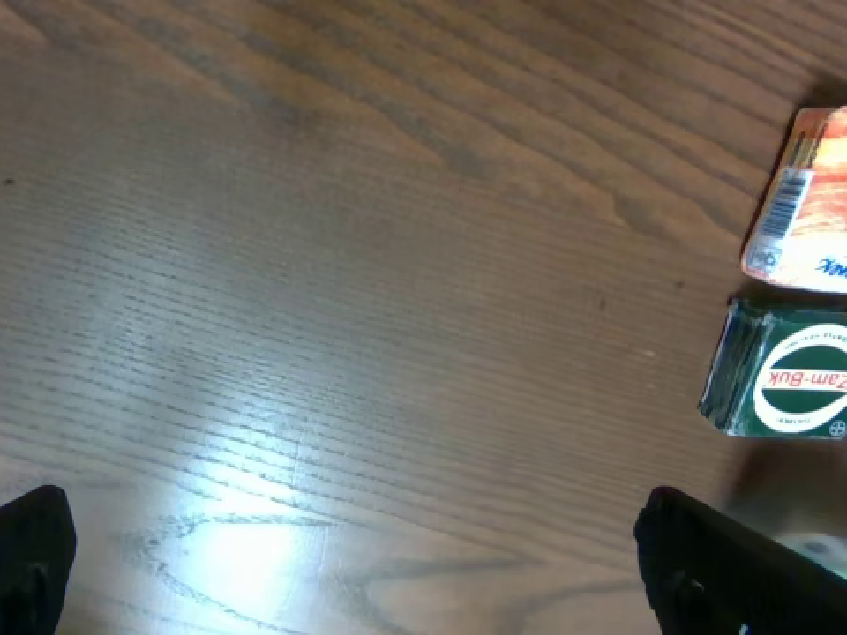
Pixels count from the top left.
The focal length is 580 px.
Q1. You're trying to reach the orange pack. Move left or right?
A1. right

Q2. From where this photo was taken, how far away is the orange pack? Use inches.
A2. 9.5 in

